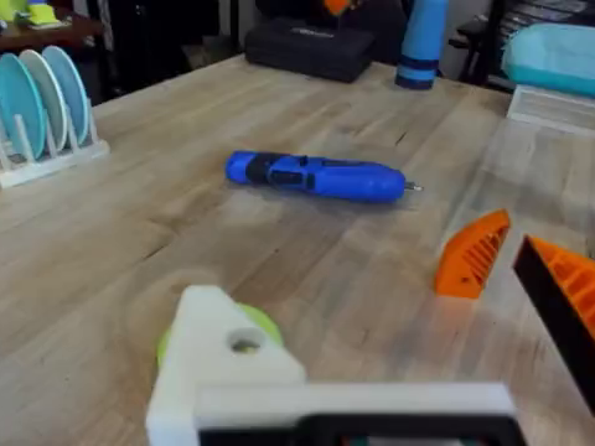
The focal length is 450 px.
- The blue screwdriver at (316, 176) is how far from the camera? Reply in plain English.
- The depth at the blue screwdriver at (316, 176) is 500 mm.
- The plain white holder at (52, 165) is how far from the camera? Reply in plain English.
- The depth at the plain white holder at (52, 165) is 527 mm.
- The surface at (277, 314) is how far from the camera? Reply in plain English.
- The depth at the surface at (277, 314) is 376 mm.
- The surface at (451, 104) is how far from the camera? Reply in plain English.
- The depth at the surface at (451, 104) is 806 mm.
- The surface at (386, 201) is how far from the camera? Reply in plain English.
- The depth at the surface at (386, 201) is 509 mm.
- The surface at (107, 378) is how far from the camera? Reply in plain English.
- The depth at the surface at (107, 378) is 318 mm.
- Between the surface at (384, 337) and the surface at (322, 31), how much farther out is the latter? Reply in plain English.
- From the viewpoint, the surface at (322, 31) is farther than the surface at (384, 337) by approximately 552 mm.
